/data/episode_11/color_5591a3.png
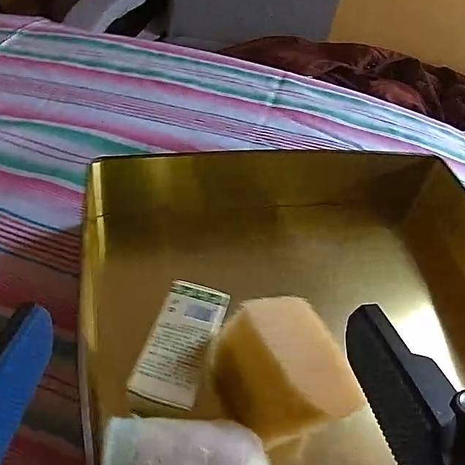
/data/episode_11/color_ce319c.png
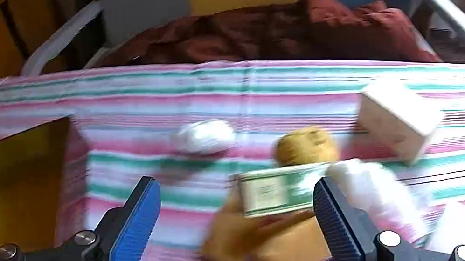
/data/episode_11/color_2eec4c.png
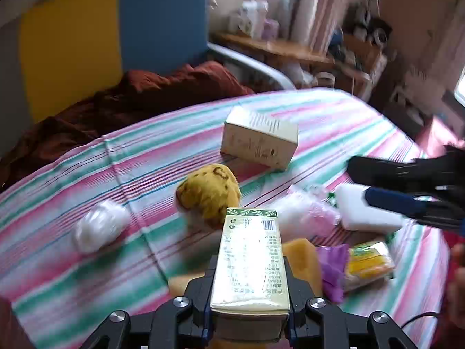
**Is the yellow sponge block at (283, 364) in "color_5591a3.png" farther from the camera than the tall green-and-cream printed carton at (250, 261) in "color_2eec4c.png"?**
yes

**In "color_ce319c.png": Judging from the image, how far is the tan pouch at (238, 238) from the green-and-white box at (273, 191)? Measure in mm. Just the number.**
44

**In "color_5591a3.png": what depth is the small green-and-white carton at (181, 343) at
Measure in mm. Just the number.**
210

